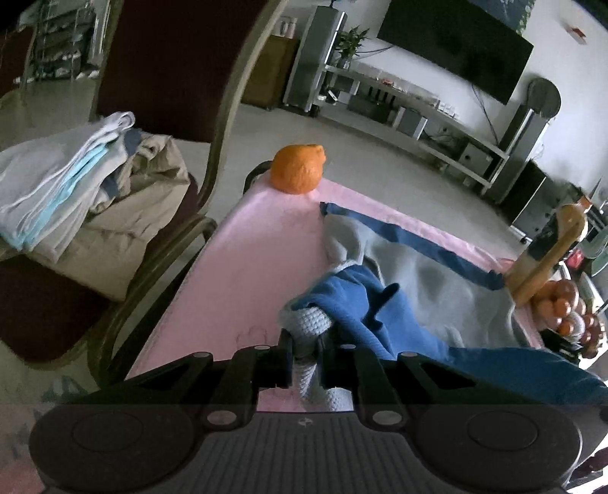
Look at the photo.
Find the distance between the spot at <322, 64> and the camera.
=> About 178.7 centimeters.
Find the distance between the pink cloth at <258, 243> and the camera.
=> About 42.0 centimeters.
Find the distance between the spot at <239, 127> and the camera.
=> About 167.1 centimeters.
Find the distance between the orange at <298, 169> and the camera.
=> About 48.4 centimeters.
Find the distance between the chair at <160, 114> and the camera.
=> About 39.6 centimeters.
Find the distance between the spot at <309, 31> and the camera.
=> About 161.6 centimeters.
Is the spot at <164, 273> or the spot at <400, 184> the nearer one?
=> I'd say the spot at <164, 273>.
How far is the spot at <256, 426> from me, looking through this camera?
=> Somewhere near 5.7 centimeters.
